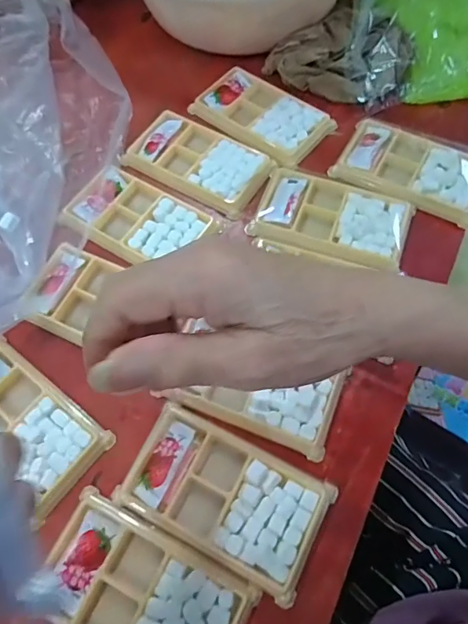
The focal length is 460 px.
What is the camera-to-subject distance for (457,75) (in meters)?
0.46

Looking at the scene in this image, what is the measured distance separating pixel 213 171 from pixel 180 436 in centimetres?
25.1

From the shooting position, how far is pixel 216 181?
43.6 cm

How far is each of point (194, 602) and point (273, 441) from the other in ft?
0.37

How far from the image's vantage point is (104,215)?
0.42 m

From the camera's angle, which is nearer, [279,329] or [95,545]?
[279,329]

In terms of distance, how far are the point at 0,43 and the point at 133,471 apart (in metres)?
0.43

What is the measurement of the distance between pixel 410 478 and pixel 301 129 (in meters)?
0.38

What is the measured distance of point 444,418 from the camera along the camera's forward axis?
2.044 ft

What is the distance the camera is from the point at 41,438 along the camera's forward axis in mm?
338

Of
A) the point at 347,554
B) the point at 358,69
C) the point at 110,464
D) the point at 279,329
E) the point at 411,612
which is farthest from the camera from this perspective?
the point at 358,69

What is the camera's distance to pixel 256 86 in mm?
488

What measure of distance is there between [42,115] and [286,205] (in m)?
0.26

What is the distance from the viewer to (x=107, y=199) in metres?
0.43

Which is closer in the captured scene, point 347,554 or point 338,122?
point 347,554

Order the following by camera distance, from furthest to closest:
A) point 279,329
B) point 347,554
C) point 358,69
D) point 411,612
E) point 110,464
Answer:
point 358,69, point 411,612, point 110,464, point 347,554, point 279,329

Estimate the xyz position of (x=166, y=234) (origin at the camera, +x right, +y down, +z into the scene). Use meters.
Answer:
(-0.061, -0.070, 0.412)

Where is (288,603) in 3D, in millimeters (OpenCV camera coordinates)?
(35, 187, 295)

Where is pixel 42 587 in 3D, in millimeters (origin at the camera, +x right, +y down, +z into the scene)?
(-121, 174, 290)

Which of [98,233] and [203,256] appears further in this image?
[98,233]

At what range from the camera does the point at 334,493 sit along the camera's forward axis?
1.054 ft

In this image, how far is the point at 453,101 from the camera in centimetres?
48.7

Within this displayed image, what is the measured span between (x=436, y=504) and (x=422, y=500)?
0.046 feet
